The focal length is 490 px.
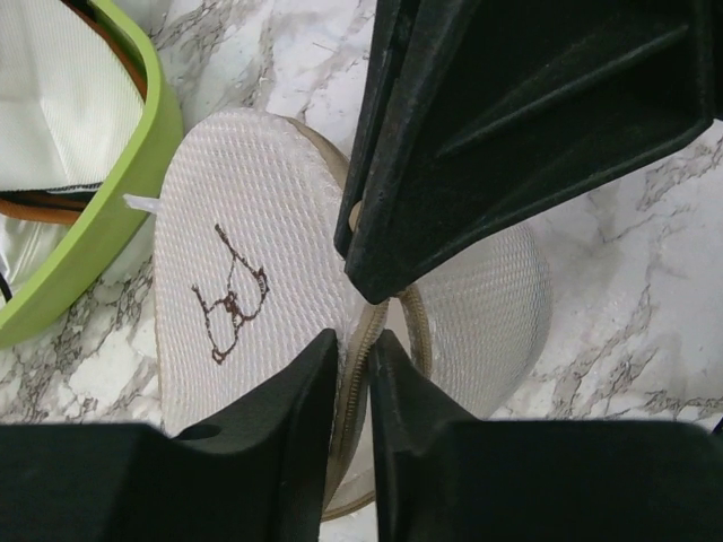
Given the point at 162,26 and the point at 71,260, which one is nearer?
the point at 71,260

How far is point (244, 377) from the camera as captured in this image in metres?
0.18

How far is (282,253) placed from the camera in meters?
0.16

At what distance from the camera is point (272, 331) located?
0.545ft

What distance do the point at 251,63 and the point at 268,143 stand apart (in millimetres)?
262

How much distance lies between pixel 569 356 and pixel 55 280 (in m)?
0.34

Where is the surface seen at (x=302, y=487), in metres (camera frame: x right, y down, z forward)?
(-0.009, 0.035, 0.078)

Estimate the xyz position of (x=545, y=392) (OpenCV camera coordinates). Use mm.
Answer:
(121, 80, 318)

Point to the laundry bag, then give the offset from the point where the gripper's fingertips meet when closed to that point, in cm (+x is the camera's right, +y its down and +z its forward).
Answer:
(245, 259), offset (-3.8, -2.5, 2.5)

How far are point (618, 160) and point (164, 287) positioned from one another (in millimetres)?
183

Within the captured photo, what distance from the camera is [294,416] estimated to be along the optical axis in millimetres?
82

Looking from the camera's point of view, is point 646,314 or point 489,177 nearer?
point 489,177

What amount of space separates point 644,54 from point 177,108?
0.34m

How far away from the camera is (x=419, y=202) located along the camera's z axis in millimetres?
102

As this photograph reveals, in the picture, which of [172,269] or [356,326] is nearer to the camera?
[356,326]

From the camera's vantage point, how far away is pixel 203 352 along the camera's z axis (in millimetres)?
197

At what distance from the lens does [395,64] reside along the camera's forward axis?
96 millimetres

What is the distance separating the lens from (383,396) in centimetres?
8.9
